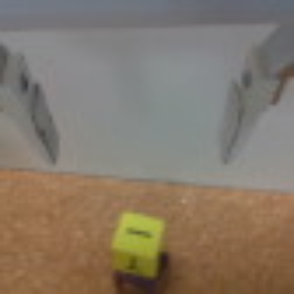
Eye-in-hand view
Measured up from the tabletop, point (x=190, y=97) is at 0.12 m.
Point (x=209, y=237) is 0.00 m above the tabletop.
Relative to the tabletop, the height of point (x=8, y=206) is 0.00 m.
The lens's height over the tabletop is 0.32 m.
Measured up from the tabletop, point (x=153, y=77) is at 0.14 m.
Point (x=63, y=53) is 0.15 m above the tabletop.
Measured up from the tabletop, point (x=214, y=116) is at 0.10 m.
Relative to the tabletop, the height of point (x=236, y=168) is 0.04 m.
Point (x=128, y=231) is 0.07 m above the tabletop.
